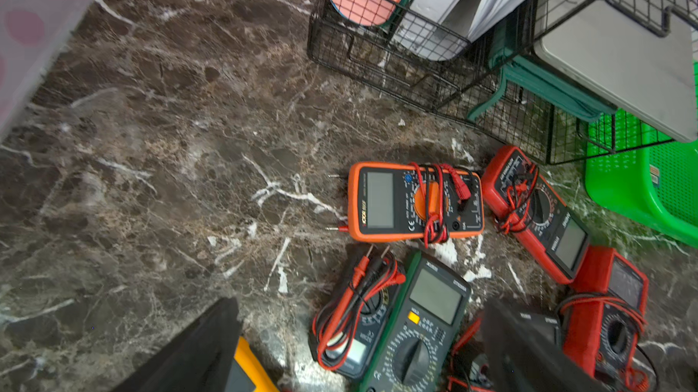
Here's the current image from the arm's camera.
> What is the camera-frame offset (left/right, up/down, forward/back) of the green-edged multimeter at (x=422, y=325) relative to the orange multimeter at (x=386, y=198)? In centimeters, please.
4.1 centimeters right; 13.4 centimeters down; 0.4 centimeters forward
> Which direction in the image, down or up, should the green-edged multimeter at (x=422, y=325) be moved toward the basket at (x=637, y=190)?
up
> Could you check whether the gripper is right or left of the red multimeter at (x=548, y=228) in this image?
left
